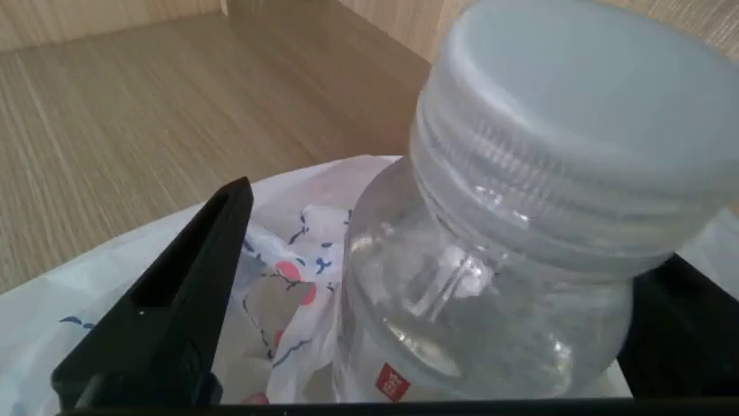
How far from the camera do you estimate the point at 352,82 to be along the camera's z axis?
351mm

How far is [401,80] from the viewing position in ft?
1.18

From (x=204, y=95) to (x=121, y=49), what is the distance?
0.378ft

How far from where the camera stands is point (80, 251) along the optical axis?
21.9 cm

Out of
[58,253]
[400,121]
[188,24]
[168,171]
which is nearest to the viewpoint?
[58,253]

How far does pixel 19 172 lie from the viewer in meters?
0.25

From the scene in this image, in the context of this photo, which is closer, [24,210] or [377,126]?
[24,210]

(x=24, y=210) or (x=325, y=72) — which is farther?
(x=325, y=72)

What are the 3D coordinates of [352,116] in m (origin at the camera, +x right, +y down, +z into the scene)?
(-0.014, -0.078, 0.320)

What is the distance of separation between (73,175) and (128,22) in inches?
8.40

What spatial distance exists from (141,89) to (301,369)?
0.919ft

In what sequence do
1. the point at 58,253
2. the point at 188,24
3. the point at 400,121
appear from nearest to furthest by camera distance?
1. the point at 58,253
2. the point at 400,121
3. the point at 188,24

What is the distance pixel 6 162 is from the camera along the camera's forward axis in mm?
256

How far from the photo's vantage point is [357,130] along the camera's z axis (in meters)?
0.31

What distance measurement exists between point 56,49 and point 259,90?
0.655 feet

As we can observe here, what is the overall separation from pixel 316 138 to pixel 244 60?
0.13 metres

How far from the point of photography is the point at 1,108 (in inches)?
11.39

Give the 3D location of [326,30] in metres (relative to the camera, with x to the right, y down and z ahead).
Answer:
(-0.047, -0.194, 0.409)

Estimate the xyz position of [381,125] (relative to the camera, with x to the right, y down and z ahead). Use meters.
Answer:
(0.010, -0.070, 0.315)

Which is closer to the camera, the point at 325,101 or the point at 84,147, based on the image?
the point at 84,147

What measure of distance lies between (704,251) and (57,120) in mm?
484

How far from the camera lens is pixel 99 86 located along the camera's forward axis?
1.041 ft

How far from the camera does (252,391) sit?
169 millimetres
